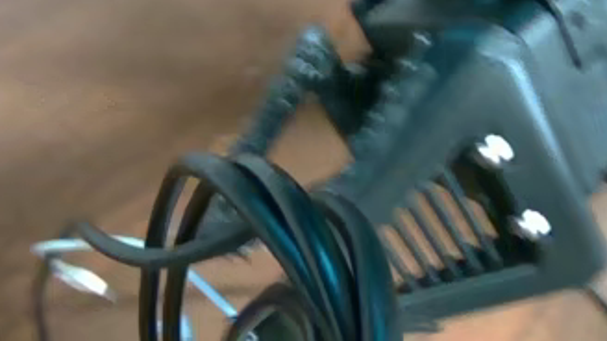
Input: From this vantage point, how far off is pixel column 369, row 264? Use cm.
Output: roughly 8.2 centimetres
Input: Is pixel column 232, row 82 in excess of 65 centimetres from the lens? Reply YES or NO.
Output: NO
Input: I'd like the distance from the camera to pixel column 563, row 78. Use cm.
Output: roughly 11.9 centimetres
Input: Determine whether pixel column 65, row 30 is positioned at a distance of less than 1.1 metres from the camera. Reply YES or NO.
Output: YES
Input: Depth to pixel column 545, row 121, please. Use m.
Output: roughly 0.117 metres
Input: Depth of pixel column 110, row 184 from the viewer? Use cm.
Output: roughly 42.6 centimetres
